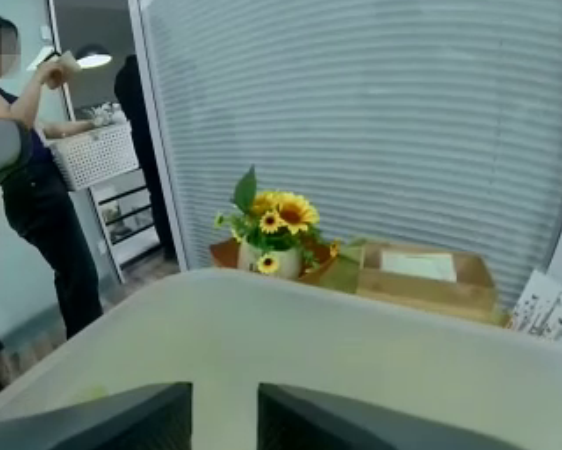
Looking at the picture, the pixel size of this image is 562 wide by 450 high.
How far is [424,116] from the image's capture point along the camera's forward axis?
0.460 m

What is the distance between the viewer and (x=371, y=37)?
0.449 meters

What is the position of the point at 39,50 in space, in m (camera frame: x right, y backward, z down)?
(-1.202, -0.916, -0.996)

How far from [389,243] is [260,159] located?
364 mm

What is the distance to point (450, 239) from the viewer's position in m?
0.508

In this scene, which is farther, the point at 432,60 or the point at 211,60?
the point at 211,60

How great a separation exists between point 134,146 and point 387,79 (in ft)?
3.333

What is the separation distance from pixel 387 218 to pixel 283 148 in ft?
0.920

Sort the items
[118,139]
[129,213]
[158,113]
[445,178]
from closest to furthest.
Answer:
[445,178], [158,113], [118,139], [129,213]

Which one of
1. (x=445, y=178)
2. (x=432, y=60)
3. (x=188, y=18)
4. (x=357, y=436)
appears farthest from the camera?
(x=188, y=18)

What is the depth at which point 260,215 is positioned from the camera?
1.420 ft

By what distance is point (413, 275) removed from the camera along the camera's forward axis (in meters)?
0.394

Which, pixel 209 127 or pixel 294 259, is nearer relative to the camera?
pixel 294 259

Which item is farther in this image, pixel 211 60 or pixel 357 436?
pixel 211 60

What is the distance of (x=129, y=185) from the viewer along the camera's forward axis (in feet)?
6.451

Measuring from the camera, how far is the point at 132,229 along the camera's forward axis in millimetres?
2046

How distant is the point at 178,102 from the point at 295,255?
603mm

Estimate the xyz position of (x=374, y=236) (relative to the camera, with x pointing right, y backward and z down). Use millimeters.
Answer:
(210, -595, 23)

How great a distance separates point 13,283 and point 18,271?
8.6 centimetres

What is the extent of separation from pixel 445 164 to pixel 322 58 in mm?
307

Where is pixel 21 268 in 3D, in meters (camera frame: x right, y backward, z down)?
(-1.497, -1.072, 0.221)

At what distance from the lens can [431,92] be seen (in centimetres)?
43.8

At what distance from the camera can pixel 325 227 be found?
0.652 metres
